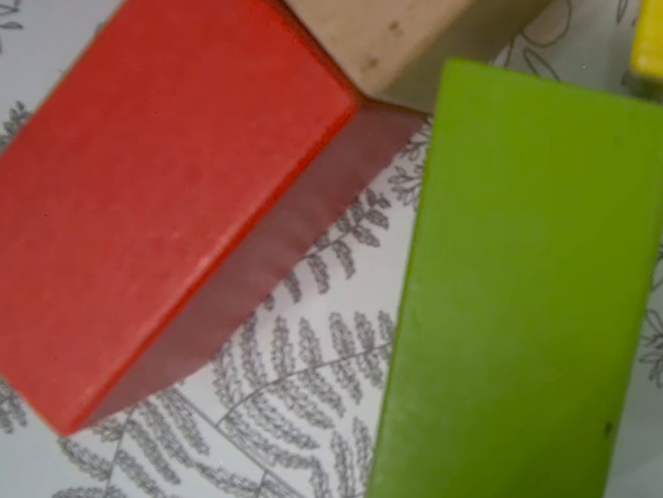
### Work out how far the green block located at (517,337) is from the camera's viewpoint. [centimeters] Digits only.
7.6

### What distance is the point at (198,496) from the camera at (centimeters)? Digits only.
13.4

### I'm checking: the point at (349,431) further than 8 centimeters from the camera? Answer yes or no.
Yes

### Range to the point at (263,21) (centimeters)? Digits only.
8.6

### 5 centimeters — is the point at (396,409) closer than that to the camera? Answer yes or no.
No

